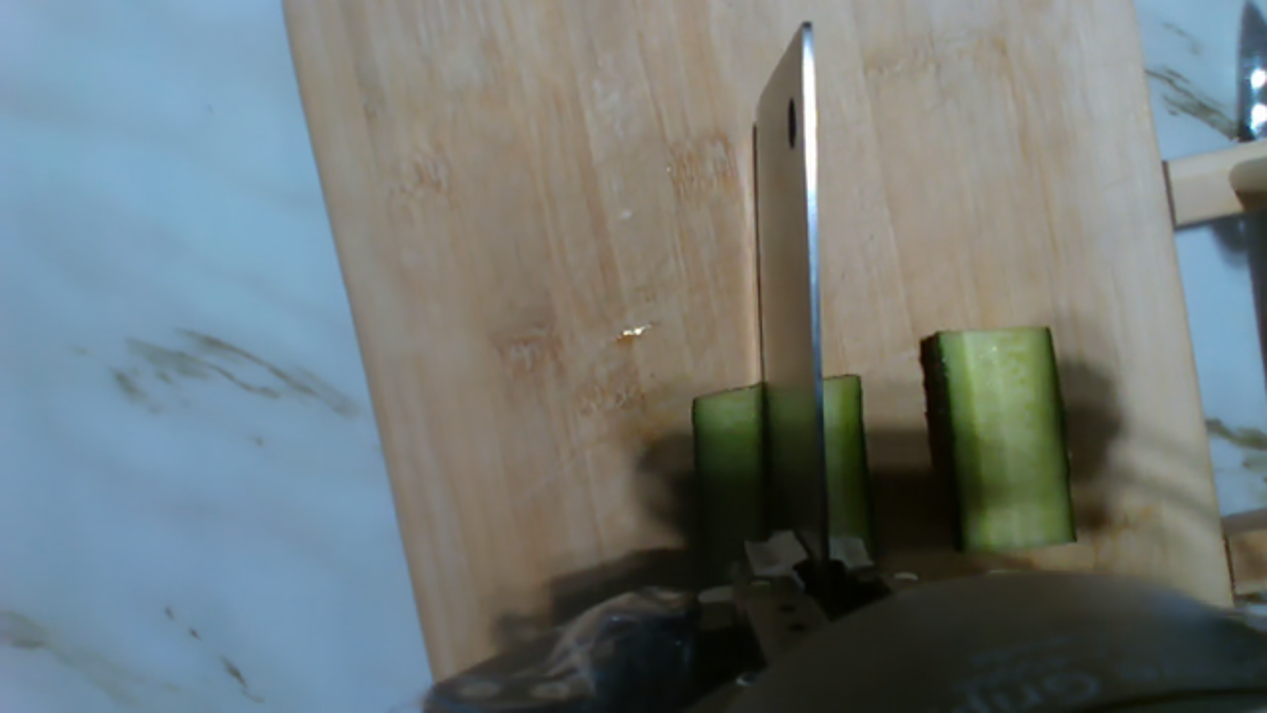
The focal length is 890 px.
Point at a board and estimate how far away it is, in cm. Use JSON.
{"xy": [535, 298], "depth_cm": 25.8}
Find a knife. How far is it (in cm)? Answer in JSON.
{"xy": [790, 298], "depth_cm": 18.1}
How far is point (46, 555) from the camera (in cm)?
28.0
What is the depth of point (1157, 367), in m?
0.258
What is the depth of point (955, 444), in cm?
24.1
